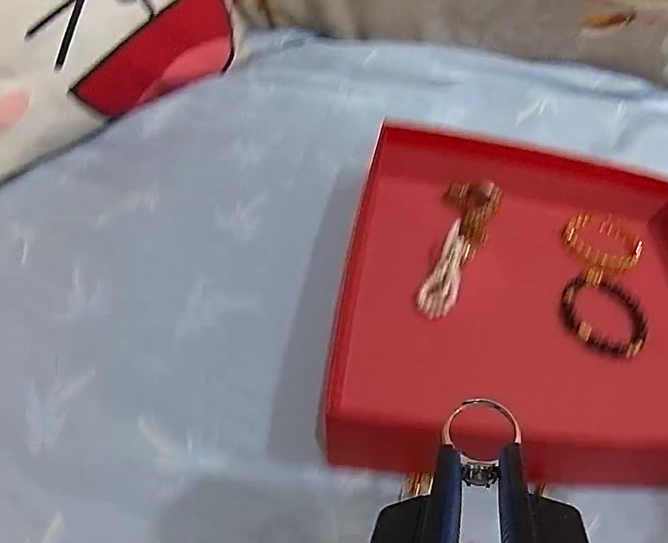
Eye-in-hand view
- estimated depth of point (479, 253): 34 centimeters
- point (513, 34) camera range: 51 centimeters
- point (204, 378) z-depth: 27 centimeters
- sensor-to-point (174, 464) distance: 23 centimeters
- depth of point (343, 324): 24 centimeters
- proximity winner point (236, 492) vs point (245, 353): point (236, 492)
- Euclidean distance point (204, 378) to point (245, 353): 3 centimeters
